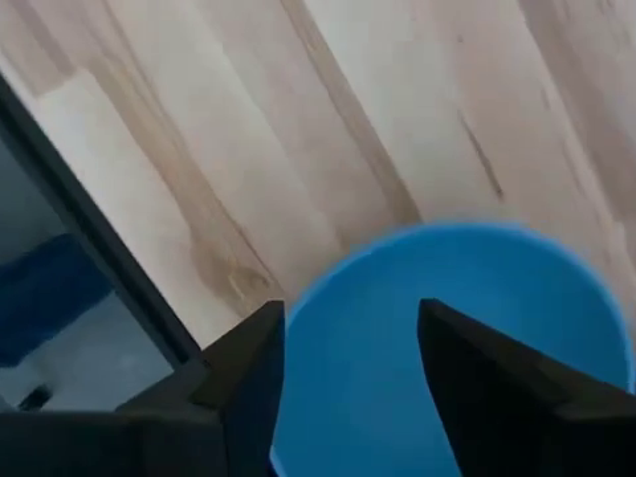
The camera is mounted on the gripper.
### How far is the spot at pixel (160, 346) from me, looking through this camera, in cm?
Approximately 24.2 centimetres.

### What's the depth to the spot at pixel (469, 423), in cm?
The depth is 7.9 centimetres.

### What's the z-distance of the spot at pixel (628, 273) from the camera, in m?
0.241 metres or so.

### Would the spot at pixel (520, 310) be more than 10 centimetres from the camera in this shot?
yep

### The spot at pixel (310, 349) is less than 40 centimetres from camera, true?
yep

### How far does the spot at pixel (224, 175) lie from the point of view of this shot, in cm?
The camera is 22.1 centimetres from the spot at pixel (224, 175).

